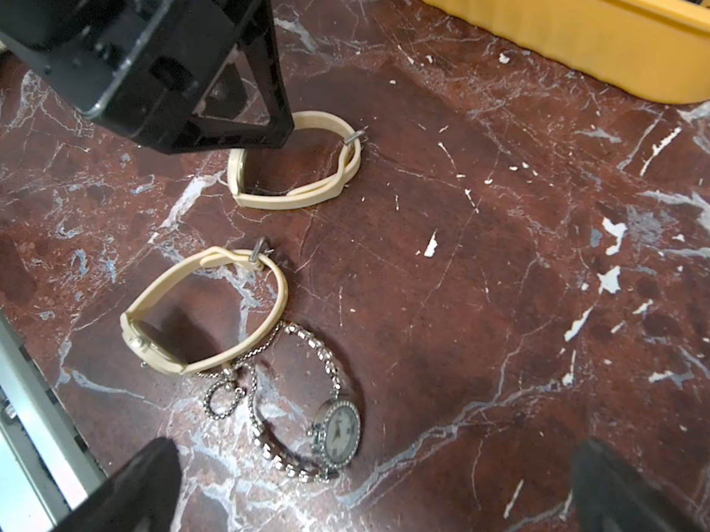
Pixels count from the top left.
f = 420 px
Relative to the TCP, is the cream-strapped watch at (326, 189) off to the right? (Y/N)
N.
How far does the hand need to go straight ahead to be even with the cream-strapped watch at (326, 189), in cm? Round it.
Approx. 14 cm.
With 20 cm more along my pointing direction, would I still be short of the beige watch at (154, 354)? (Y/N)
N.
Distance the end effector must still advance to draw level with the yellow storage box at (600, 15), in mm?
Approx. 140 mm.
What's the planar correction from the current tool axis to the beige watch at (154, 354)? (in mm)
Left by 98 mm and down by 44 mm.
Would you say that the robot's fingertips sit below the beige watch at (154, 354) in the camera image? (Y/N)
Y.
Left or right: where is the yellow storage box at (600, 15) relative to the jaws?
Right.
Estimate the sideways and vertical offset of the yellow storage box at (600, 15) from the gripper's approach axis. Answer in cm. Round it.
Right by 10 cm and up by 8 cm.
